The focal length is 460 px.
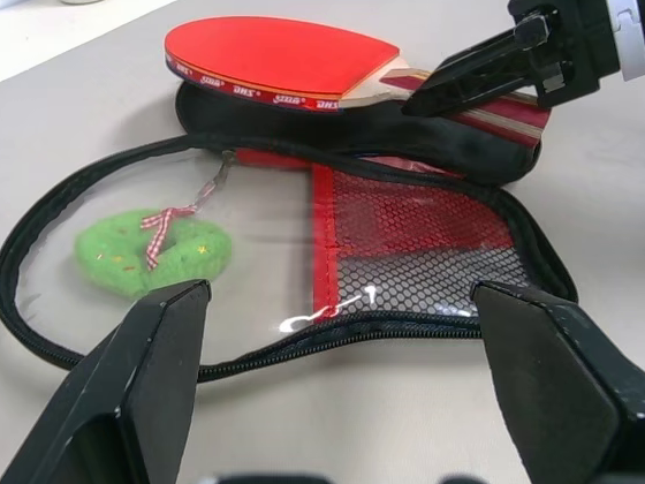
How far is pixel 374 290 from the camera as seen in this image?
207mm

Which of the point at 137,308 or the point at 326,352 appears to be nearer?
the point at 137,308

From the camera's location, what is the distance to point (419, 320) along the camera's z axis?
18.9 cm

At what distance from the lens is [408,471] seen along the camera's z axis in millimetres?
161

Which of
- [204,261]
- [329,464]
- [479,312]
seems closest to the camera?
[479,312]

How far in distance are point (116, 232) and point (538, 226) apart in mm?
222

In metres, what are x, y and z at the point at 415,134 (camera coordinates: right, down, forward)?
(0.058, -0.068, 0.294)

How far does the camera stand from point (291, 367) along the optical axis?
0.19 meters

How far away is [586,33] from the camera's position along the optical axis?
0.678ft

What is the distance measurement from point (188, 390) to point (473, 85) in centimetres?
22.2

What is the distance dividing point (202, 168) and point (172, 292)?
0.722 feet

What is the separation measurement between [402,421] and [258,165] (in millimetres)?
184

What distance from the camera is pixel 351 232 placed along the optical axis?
9.29 inches

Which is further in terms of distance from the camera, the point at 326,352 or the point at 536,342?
the point at 326,352

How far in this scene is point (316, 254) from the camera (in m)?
0.22

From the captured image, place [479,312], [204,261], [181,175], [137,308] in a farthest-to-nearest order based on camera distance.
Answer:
[181,175]
[204,261]
[479,312]
[137,308]

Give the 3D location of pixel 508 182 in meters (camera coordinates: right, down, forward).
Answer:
(0.108, -0.034, 0.271)

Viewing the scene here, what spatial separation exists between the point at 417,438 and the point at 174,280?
5.02 inches

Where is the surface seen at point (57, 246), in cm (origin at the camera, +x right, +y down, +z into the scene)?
(-14.2, 0.2, 23.8)

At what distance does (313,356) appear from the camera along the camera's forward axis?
0.19 metres

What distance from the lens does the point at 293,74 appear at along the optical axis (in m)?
0.28

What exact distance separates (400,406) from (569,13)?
185mm
